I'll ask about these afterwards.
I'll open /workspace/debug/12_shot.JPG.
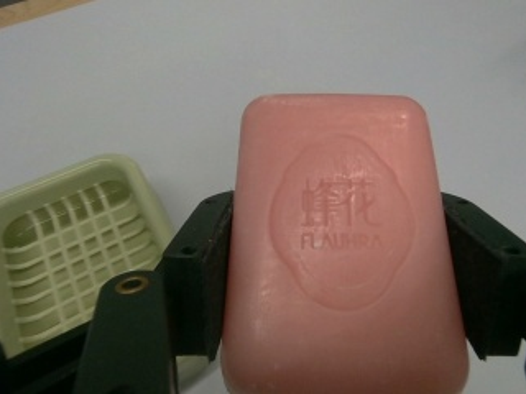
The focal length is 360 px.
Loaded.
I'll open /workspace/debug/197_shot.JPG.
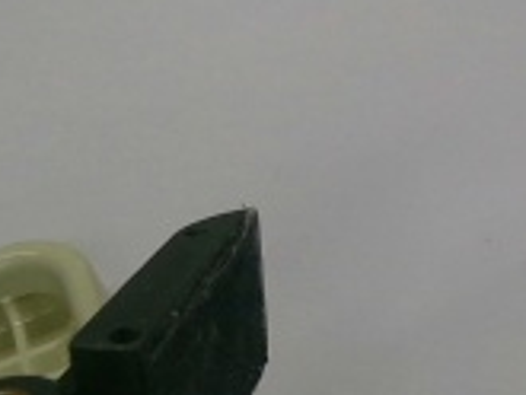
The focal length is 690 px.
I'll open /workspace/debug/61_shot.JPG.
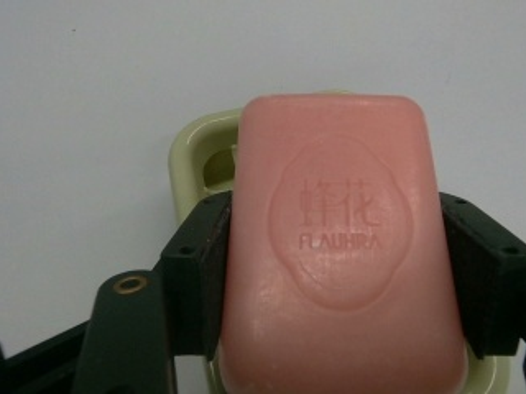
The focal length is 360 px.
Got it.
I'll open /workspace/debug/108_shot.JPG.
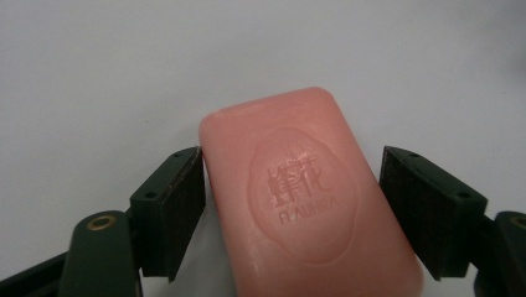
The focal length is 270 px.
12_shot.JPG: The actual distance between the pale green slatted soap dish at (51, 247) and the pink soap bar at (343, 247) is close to 17.8 cm.
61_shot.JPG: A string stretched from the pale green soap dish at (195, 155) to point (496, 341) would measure 10.7 cm.
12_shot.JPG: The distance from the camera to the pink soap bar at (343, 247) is 7.3 cm.
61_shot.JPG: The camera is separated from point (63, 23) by 21.8 cm.
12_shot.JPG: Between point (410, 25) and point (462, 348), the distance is 32.1 cm.
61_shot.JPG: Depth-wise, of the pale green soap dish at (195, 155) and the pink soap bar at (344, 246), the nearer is the pink soap bar.
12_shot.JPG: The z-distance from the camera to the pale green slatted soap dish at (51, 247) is 19.7 cm.
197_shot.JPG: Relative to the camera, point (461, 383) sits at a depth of 19.7 cm.
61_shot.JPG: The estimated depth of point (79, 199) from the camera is 16.3 cm.
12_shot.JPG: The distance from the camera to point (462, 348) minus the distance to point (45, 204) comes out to -13.3 cm.
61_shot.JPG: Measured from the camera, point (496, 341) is 6.7 cm away.
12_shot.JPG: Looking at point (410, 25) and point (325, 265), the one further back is point (410, 25).
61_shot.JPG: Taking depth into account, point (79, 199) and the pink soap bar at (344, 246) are 13.3 cm apart.
